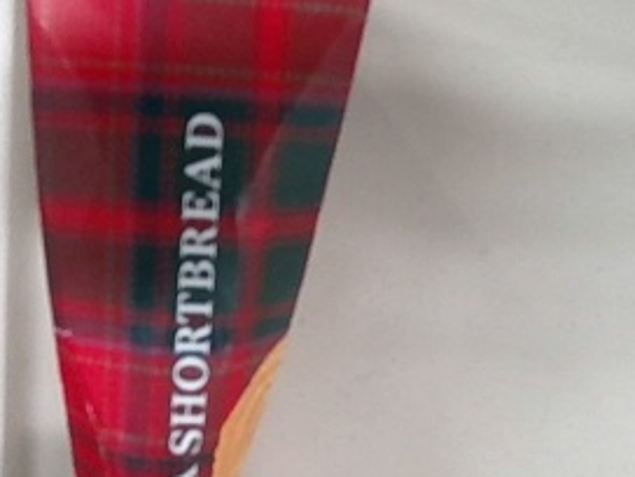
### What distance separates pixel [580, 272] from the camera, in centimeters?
That's 24.7 cm.

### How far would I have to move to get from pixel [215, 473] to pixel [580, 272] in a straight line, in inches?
Close to 6.2 in.

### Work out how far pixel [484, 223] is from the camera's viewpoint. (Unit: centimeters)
About 23.5 cm from the camera.

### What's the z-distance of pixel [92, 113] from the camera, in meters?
Pixel [92, 113] sits about 0.096 m away.

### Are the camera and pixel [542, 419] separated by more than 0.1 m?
yes

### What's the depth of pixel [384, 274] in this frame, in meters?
Estimated at 0.231 m.

